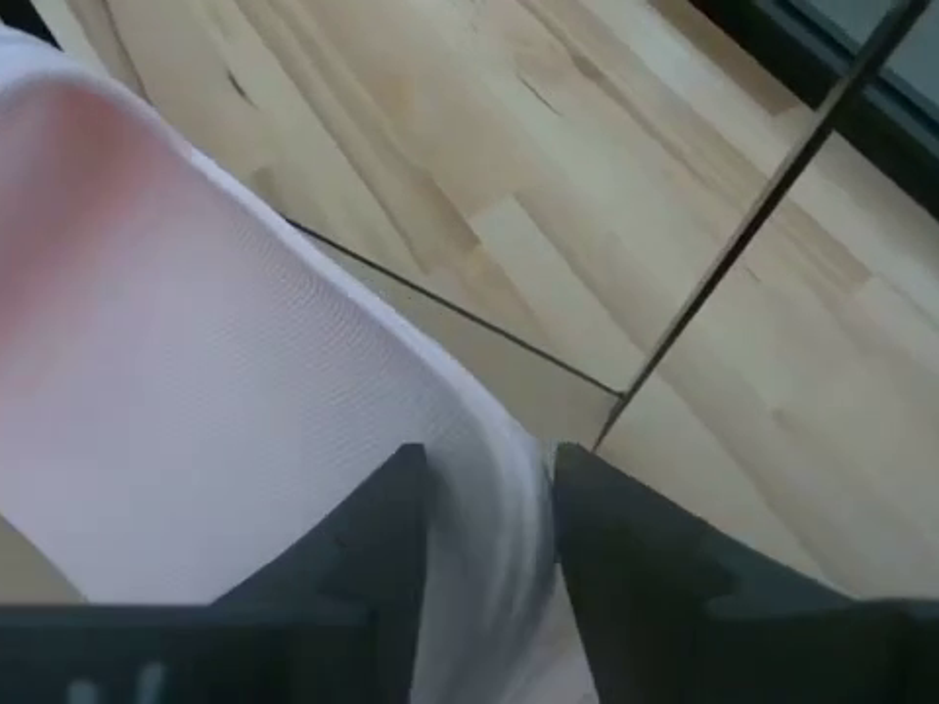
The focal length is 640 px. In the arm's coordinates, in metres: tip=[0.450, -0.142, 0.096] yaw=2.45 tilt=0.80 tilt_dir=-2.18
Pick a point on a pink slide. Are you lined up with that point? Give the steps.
Pink slide: pixel (100, 349)
Where the gripper would land if it went straight down: (498, 554)
Gap right in the picture ≈ -0.082 m
Gap up in the picture ≈ 0.029 m
Picture right, in the arm's axes = (cos(yaw), sin(yaw)) = (cos(2.45), sin(2.45)) = (-0.770, 0.638)
Picture up, in the arm's axes = (-sin(yaw), cos(yaw)) = (-0.638, -0.770)
Move = gap right * picture right + gap up * picture up = -0.082 * (-0.770, 0.638) + 0.029 * (-0.638, -0.770) = (0.045, -0.075) m
Goal = tip + move = (0.450, -0.142) + (0.045, -0.075) = (0.495, -0.217) m
Distance to move = sqrt(0.045^2 + (-0.075)^2) = 0.087 m
Lined up (within 0.02 m)? 0.087 >= 0.02, so no
